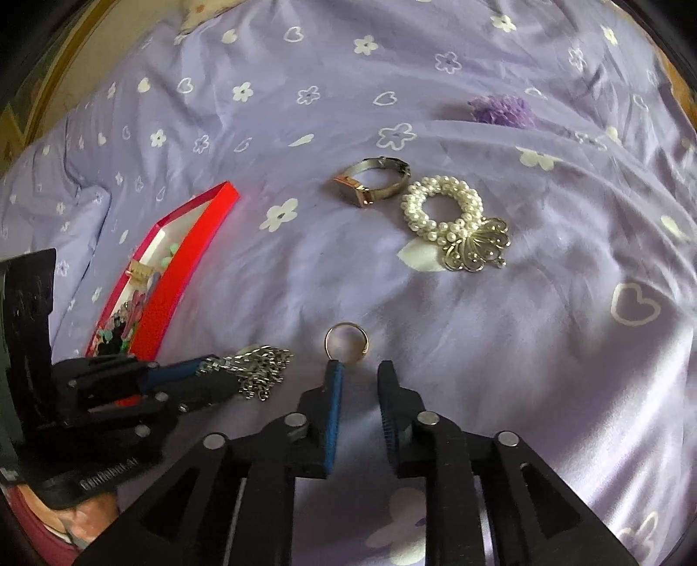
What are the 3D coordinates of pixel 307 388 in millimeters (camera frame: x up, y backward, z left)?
(-46, -130, 23)

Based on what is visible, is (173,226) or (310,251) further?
(173,226)

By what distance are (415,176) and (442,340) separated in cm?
14.2

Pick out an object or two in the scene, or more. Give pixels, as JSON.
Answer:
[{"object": "ring", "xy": [347, 343]}]

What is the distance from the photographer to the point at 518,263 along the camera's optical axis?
0.129 metres

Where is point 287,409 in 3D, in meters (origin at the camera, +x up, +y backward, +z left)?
(-0.057, -0.126, 0.034)

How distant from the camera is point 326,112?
1.077 ft

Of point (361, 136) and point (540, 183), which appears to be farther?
point (361, 136)

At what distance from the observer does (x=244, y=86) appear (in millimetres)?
348

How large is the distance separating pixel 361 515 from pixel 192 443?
114mm

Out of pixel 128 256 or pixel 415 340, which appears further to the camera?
pixel 128 256

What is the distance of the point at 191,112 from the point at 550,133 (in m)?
0.594

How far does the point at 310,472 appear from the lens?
6.5cm

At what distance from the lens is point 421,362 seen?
11.9cm

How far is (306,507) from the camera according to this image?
88 mm

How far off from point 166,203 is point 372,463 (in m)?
0.543

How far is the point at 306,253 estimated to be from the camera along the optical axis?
0.190 m

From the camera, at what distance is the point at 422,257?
0.157m
